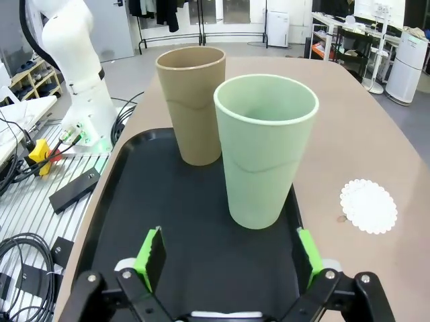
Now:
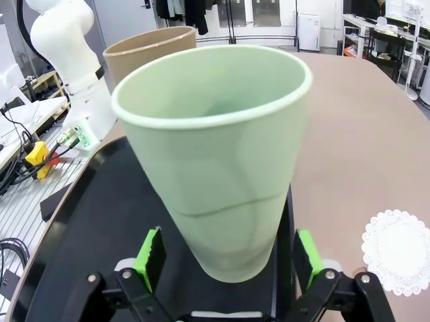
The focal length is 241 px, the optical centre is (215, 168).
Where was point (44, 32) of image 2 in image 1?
[55, 35]
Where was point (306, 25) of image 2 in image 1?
[275, 22]
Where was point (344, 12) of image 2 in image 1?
[313, 10]
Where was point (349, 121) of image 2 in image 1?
[323, 116]
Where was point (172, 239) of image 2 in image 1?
[208, 205]
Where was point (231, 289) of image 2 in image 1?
[259, 233]
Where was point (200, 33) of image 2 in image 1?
[171, 30]
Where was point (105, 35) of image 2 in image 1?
hidden
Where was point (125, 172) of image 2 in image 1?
[154, 160]
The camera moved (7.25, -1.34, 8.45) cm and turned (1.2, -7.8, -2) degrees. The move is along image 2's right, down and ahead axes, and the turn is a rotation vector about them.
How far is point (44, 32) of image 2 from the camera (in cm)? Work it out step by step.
In image 1: (55, 35)
Lens distortion: too large to triangulate
Depth ≈ 34.2 cm
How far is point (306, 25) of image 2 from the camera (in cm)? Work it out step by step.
In image 1: (275, 22)
Lens distortion: too large to triangulate
Depth ≈ 299.3 cm
